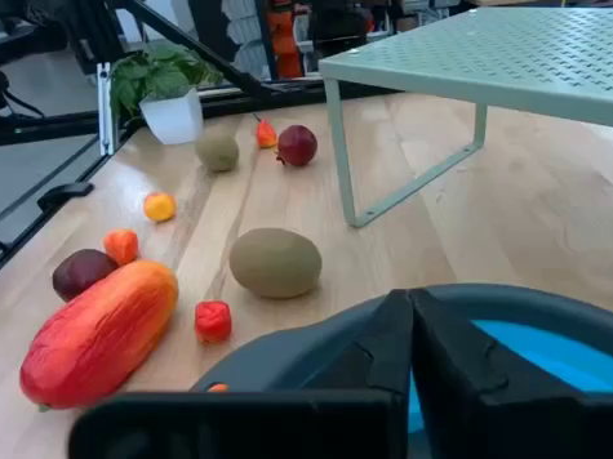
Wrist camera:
- How much reach is still needed along the approach axis to get level with the long orange-red fruit at 96,341 (centimetres)? Just the number.
= 11.4
- Lining up with the long orange-red fruit at 96,341 — what's the left/right and up/down move for the gripper (centimetres)? Just the number. Use signs: + is right and down.
= -17.3, 9.2
- Distance the end effector must still advance to draw even with the oval brown-green fruit at 274,255 (centimetres)? Just the number.
= 18.7
